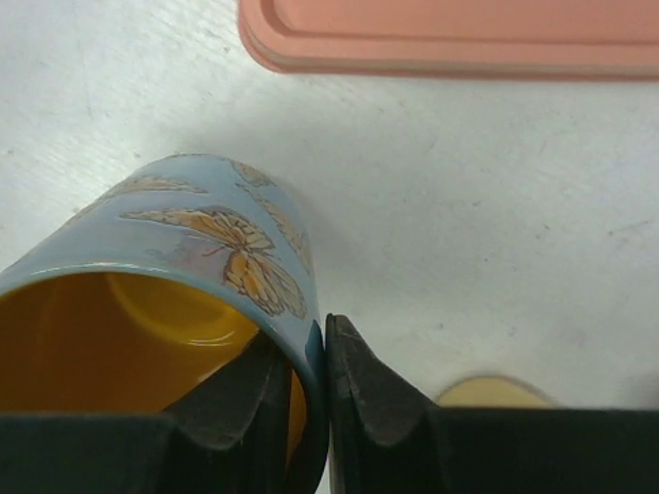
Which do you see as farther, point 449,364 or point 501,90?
point 449,364

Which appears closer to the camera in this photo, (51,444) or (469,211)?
(51,444)

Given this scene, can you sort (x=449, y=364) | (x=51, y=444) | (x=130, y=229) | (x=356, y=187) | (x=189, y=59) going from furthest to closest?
(x=449, y=364) → (x=356, y=187) → (x=189, y=59) → (x=130, y=229) → (x=51, y=444)

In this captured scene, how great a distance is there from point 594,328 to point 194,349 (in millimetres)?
202

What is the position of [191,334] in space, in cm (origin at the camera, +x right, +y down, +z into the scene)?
(-5.6, 3.5, 21.5)

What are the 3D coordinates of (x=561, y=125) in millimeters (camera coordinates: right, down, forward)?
(106, -56, 248)

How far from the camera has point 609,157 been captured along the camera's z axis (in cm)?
25.3

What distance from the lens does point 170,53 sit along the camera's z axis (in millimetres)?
227

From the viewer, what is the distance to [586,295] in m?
0.27

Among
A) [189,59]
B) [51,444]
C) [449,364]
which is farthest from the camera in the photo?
[449,364]

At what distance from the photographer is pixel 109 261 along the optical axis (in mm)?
97

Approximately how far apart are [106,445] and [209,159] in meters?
0.17

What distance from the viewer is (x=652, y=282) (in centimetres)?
27.3

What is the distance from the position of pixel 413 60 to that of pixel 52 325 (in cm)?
15.3

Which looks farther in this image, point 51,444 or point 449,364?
point 449,364

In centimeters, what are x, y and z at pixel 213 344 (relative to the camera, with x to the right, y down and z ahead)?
(-4.7, 4.0, 21.6)

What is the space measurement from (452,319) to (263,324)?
0.18 metres

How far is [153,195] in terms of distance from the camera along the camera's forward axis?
0.436 ft

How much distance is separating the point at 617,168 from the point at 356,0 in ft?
0.48

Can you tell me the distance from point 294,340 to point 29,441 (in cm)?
8.0

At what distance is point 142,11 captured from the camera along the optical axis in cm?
22.2

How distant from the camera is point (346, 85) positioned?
0.774 ft

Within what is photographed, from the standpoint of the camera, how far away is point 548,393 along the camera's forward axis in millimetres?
287
